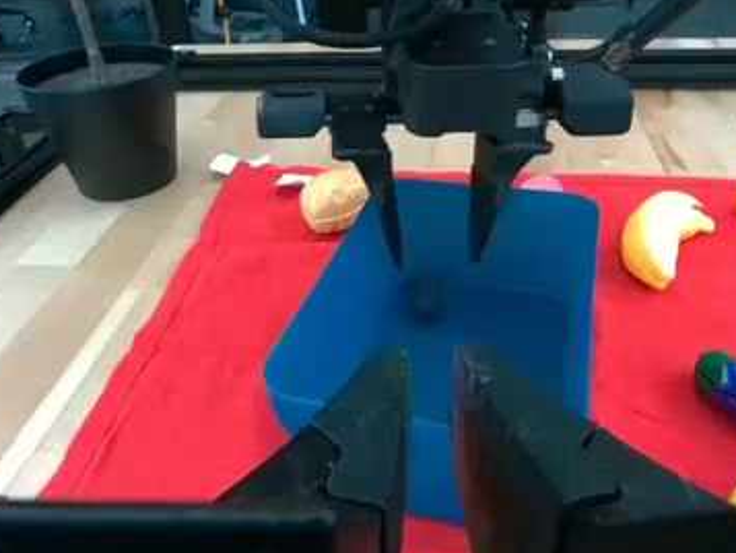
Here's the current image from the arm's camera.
- How much larger is the depth of the spot at (695,126) than that of the spot at (99,364)? No need to be exact. Don't use digits.
- twenty-two centimetres
- How much larger is the depth of the spot at (229,279) than that of the spot at (683,331)? No need to be exact. Don't use digits.
- seven centimetres
- How much larger is the depth of the spot at (619,203) than that of the spot at (460,110)? No need to be exact. Don't use digits.
- twenty-one centimetres
- What's the range from the camera to the spot at (141,403)? No need to be exact. Don't use digits.
- thirty-four centimetres
- How far is the spot at (141,403) located from the spot at (695,126)? No need to be exact. Don't use digits.
- fifty-two centimetres
